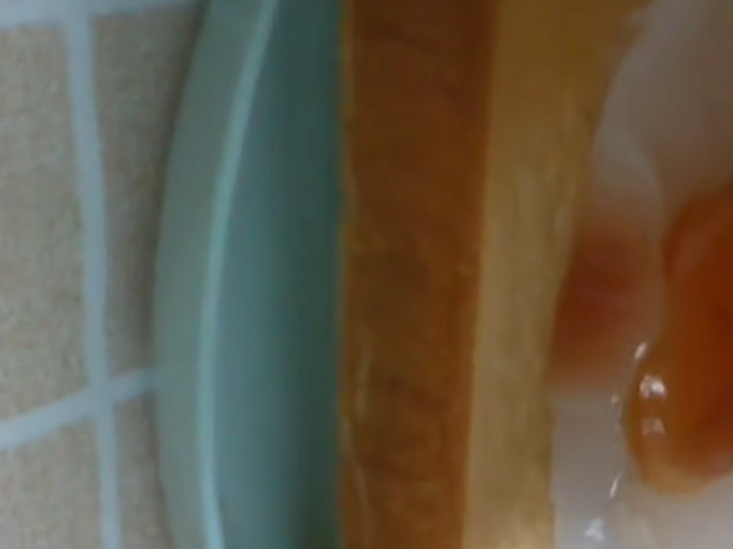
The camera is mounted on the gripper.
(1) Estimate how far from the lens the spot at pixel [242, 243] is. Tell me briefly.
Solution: 6.4 in, roughly.
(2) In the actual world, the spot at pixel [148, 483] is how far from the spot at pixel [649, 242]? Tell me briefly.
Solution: Around 2.3 in, point to point.
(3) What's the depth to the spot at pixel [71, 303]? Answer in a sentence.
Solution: I'd say 6.3 in.
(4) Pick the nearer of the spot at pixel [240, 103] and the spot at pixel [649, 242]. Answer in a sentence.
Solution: The spot at pixel [240, 103] sits closer.
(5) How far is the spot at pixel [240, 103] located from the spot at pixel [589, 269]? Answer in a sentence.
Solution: It comes to 1.6 in.
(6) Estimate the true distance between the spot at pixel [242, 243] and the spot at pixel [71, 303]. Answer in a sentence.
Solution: It comes to 0.7 in.
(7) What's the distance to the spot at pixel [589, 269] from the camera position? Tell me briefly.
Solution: Estimated at 6.4 in.
